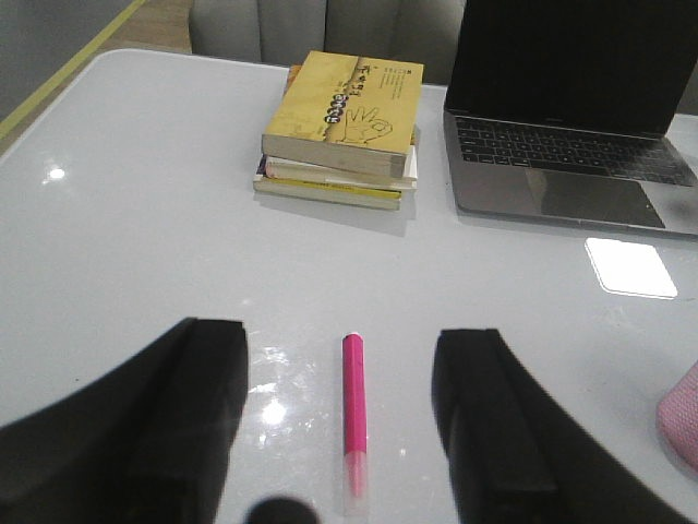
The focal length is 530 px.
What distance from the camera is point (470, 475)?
8.2 cm

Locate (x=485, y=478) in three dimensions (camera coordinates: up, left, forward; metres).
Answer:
(-0.033, -0.019, 0.074)

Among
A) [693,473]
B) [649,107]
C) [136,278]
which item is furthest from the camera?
[649,107]

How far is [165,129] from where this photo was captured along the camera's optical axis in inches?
24.58

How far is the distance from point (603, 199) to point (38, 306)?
1.833ft

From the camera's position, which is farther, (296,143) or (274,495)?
(296,143)

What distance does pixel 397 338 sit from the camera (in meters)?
0.433

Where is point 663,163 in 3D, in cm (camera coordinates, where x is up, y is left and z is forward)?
(9.2, -38.8, 66.7)

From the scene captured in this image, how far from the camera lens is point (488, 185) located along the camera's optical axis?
59.3 cm

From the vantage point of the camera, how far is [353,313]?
1.470 feet

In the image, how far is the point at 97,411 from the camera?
0.252 feet

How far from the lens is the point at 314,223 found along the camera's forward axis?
1.735 feet

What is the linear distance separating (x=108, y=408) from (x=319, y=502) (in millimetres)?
291

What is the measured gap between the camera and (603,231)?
1.853ft

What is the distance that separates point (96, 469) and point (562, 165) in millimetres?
648

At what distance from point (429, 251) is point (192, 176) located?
259mm

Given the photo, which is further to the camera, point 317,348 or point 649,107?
point 649,107
